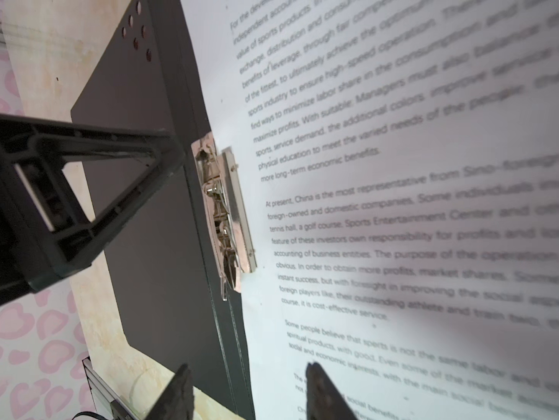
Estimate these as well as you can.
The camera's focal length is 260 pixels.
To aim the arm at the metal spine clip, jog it 13 mm left and 30 mm up.
